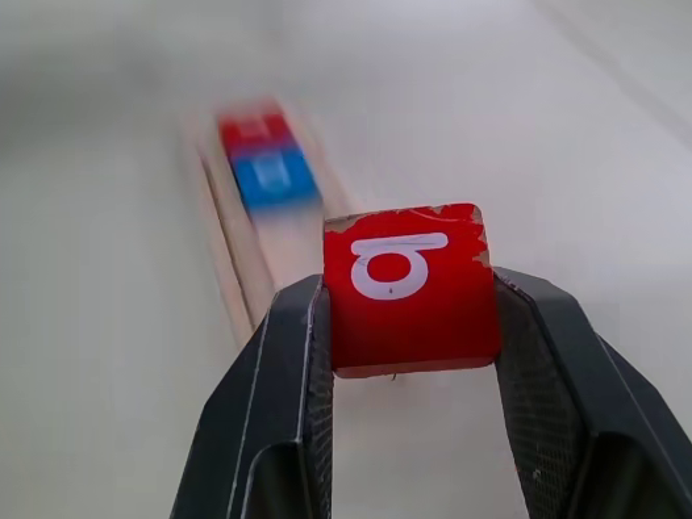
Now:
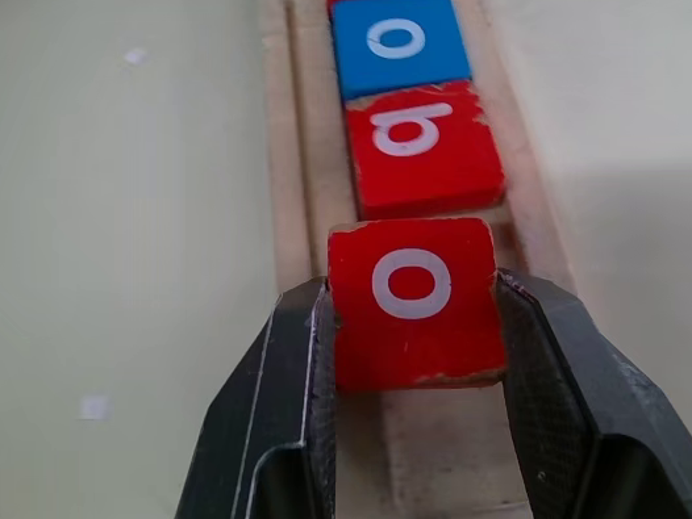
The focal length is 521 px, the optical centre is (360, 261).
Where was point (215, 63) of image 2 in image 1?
[174, 220]
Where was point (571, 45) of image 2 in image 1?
[380, 190]
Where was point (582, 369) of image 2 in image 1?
on the gripper
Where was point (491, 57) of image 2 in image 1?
[336, 201]
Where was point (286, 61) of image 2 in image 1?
[219, 215]
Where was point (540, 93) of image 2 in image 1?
hidden
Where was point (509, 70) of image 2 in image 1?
[348, 207]
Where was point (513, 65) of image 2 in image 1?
[350, 204]
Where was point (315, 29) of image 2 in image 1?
[234, 196]
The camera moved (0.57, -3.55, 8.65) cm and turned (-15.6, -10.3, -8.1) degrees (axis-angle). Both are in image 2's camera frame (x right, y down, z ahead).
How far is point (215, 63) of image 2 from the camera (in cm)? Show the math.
Same point in image 1: (174, 220)
Lens distortion: small
With the camera's turn undone = (174, 220) rotated by (15.6, 10.3, 8.1) degrees = (284, 56)
Disparity in x = 284 - 215 = 69 px
Pixels from centre = 284 - 360 = -76 px
Depth = (focal length * move right - pixels from centre * move ahead) / disparity = (521 * 0.57 - (-76) * 8.65) / 69 = (296.97 - (-657.4)) / 69 = 954.37 / 69 = 13.8 cm
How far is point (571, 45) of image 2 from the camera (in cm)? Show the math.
Same point in image 1: (380, 190)
Lens distortion: small
With the camera's turn undone = (380, 190) rotated by (15.6, 10.3, 8.1) degrees = (503, 43)
Disparity in x = 503 - 571 = -68 px
Pixels from centre = 503 - 360 = 143 px
Depth = (focal length * move right - pixels from centre * move ahead) / disparity = (521 * 0.57 - 143 * 8.65) / (-68) = (296.97 - 1236.95) / (-68) = -939.98 / (-68) = 13.8 cm
